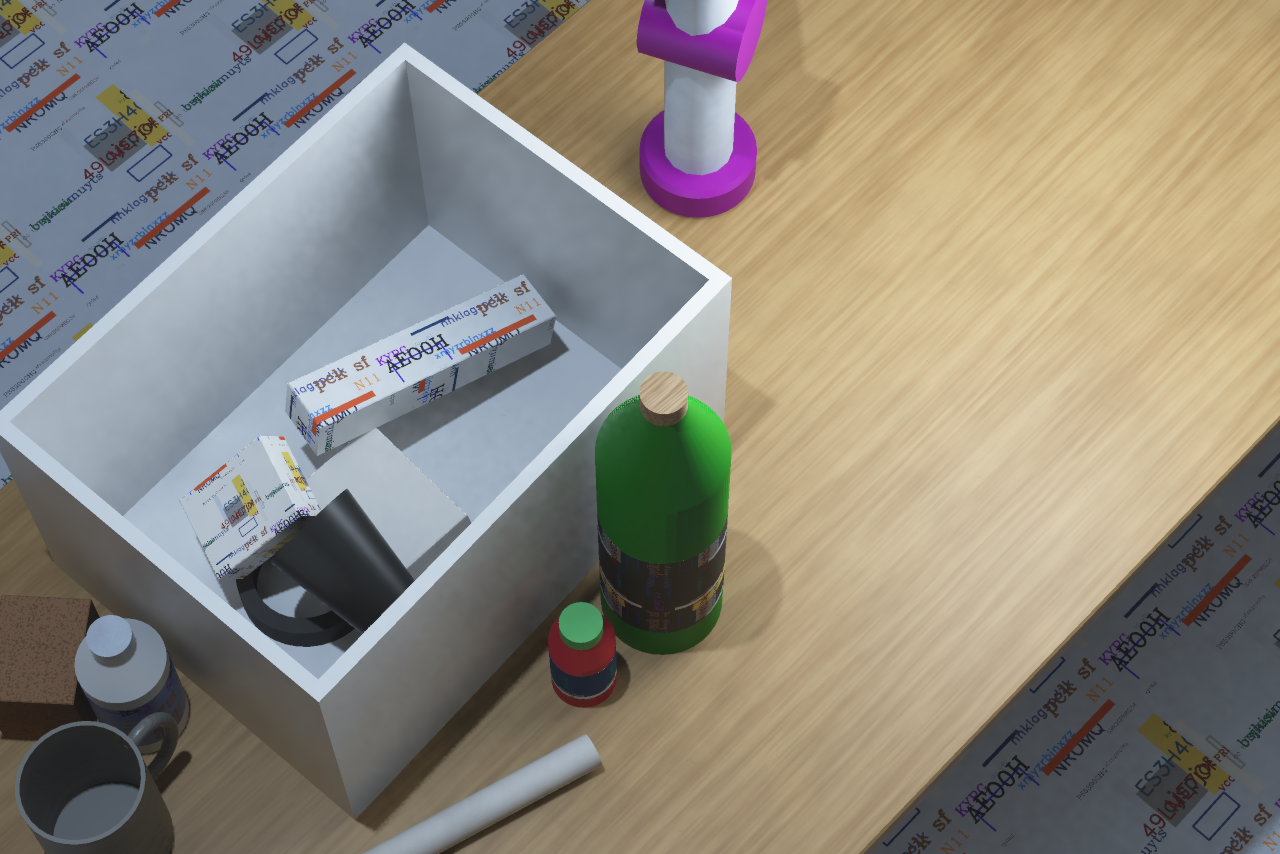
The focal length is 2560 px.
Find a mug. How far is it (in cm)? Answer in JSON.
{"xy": [97, 789], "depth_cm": 178.1}
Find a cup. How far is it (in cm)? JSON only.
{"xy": [345, 563], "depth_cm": 172.5}
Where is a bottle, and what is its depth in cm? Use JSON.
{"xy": [662, 516], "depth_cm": 163.1}
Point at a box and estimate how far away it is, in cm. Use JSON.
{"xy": [41, 664], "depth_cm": 175.1}
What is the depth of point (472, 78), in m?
3.052
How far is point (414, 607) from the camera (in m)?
1.614
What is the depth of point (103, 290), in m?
2.916
